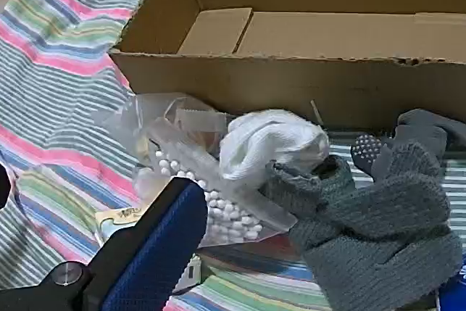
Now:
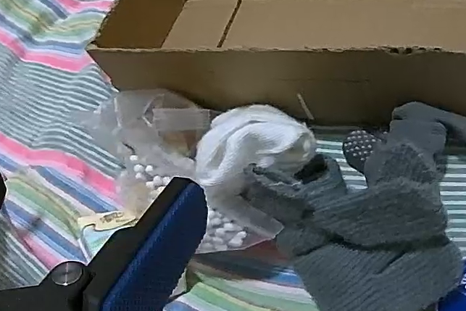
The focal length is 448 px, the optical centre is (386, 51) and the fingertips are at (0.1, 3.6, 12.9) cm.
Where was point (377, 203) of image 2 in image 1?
[387, 195]
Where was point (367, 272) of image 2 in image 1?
[373, 262]
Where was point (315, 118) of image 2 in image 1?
[325, 123]
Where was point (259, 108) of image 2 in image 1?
[274, 112]
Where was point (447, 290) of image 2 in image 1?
[448, 277]
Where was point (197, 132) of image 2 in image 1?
[215, 133]
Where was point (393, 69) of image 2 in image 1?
[399, 78]
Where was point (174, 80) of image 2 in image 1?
[192, 84]
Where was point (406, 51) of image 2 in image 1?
[412, 62]
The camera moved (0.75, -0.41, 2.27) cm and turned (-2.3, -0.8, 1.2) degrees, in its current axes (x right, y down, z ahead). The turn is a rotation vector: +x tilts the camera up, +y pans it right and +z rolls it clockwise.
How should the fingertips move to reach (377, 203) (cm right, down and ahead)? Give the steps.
Match in image 1: (387, 195)
Lens distortion: small
Corrected for the turn = (387, 195) rotated by (2.3, 0.8, -1.2) degrees = (396, 175)
Parallax in y = 175 - 203 = -28 px
Pixels from centre = 175 - 51 = 124 px
Depth = (focal length × move down - pixels from centre × move ahead) / parallax = (448 × (-0.41) - 124 × 2.27) / (-28) = (-183.68 - 281.48) / (-28) = -465.16 / (-28) = 16.6 cm
Right of the camera ≈ -0.4 cm
Down from the camera ≈ 5.9 cm
From the fingertips = (right, down, depth) - fingertips = (-0.4, 5.9, 16.6) - (0.1, 3.6, 12.9) = (-0.5, 2.3, 3.7) cm
Is that point where the fingertips would close? no
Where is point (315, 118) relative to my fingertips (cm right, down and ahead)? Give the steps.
Match in image 1: (325, 123)
Lens distortion: small
Corrected for the turn = (325, 123) rotated by (2.3, 0.8, -1.2) degrees = (333, 106)
Parallax in x = 333 - 315 = 18 px
Pixels from centre = 333 - 386 = -53 px
Depth = (focal length × move right - pixels from centre × move ahead) / parallax = (448 × 0.75 - (-53) × 2.27) / 18 = (336 - (-120.31)) / 18 = 456.31 / 18 = 25.4 cm
Right of the camera = (x - centre x) × depth / focal length = (315 - 386) × 25.4 / 448 = -4.0 cm
Down from the camera = (y - centre y) × depth / focal length = (118 - 51) × 25.4 / 448 = 3.8 cm
From the fingertips = (right, down, depth) - fingertips = (-4.0, 3.8, 25.4) - (0.1, 3.6, 12.9) = (-4.1, 0.2, 12.5) cm
Is that point where the fingertips would close? no
